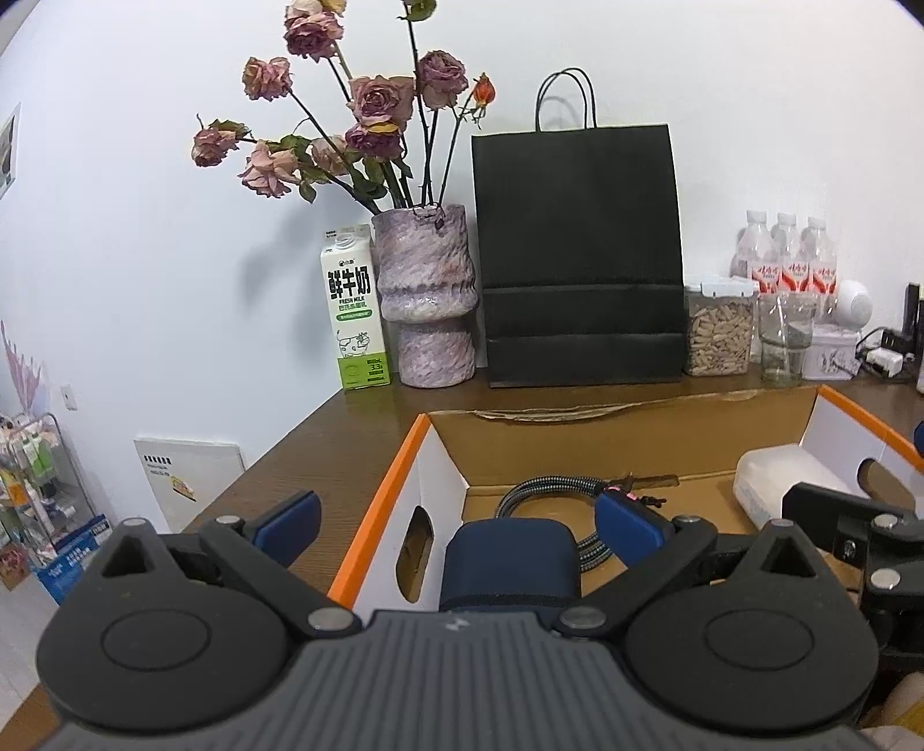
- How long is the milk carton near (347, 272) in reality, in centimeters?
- 23.4 cm
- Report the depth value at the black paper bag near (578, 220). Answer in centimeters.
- 48.4 cm
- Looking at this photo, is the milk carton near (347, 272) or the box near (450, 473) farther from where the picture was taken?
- the milk carton
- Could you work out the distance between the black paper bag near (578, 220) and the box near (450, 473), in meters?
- 0.351 m
